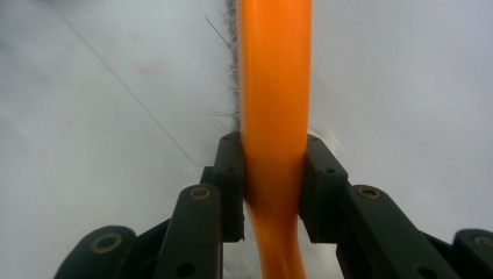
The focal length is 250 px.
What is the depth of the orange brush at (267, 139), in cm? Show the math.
True size ≈ 2.3 cm
Opposite edges: (241, 139), (306, 139)
Size in pixels = 306 − 241 = 65 px
Depth = focal length × true size / size in pixels = 250 × 2.3 / 65 = 8.8 cm
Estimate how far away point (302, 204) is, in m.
0.090
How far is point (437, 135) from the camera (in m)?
0.129
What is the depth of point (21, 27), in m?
0.196
